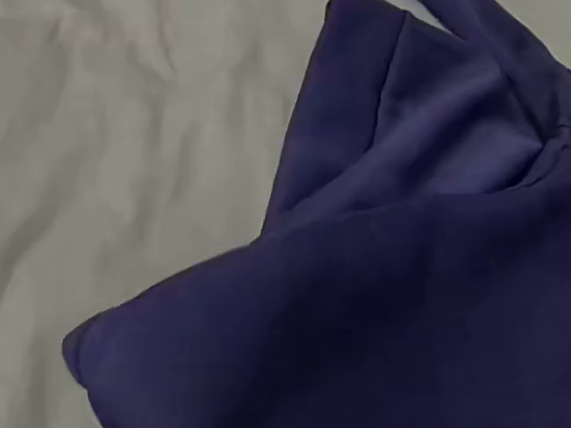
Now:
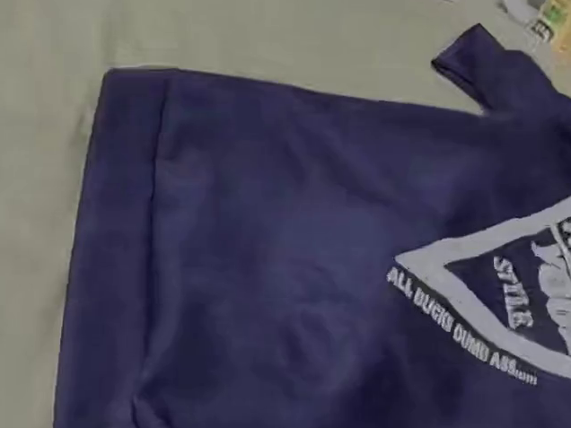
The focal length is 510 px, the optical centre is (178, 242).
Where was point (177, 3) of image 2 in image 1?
out of view
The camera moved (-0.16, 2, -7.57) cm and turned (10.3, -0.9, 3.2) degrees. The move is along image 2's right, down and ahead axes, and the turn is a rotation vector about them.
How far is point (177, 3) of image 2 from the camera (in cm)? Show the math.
Same point in image 1: out of view, so can't triangulate
Depth by eye ≈ 55.7 cm
